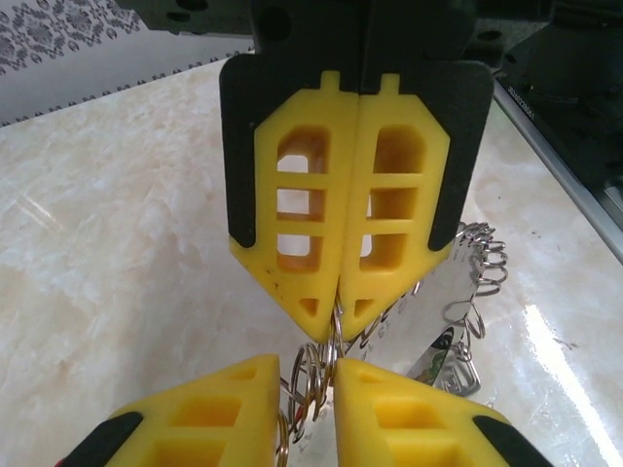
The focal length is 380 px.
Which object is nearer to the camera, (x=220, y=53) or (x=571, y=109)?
(x=571, y=109)

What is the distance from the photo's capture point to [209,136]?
0.39 meters

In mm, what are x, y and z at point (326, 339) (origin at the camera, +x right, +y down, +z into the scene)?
(5, 25, 95)

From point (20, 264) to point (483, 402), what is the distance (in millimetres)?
383

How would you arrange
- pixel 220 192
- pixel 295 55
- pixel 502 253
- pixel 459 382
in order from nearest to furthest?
1. pixel 295 55
2. pixel 459 382
3. pixel 502 253
4. pixel 220 192

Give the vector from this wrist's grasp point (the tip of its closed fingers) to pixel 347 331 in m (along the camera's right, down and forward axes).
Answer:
(0.010, -0.011, 0.001)

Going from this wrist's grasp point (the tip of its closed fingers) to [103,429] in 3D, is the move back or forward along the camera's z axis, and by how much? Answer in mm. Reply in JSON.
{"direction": "back", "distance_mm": 33}

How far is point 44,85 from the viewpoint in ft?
1.88

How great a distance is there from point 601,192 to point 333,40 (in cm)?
25.7

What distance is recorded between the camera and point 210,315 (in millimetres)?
261

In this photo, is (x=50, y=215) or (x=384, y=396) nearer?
(x=384, y=396)

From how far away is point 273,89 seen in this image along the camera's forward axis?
0.07 m

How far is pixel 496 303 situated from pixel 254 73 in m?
0.20

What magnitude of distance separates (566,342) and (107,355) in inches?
11.05

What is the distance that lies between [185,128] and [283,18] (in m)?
0.37

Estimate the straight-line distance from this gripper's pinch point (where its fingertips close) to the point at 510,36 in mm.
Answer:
100

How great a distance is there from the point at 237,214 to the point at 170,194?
0.964ft

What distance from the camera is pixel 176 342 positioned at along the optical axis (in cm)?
25.5

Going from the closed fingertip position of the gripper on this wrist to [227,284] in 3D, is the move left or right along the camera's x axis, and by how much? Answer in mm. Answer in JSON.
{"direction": "left", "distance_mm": 56}

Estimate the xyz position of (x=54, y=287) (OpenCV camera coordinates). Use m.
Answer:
(-0.207, 0.042, 0.314)

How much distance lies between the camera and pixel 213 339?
249 mm

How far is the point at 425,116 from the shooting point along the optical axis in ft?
0.24

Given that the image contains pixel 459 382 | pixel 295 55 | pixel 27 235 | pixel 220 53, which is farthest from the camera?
pixel 220 53

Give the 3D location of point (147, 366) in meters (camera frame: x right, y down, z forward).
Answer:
(-0.103, 0.085, 0.249)

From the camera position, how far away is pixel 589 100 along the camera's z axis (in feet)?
0.91

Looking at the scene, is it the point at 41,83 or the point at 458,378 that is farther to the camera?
the point at 41,83

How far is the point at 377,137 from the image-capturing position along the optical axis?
2.96 inches
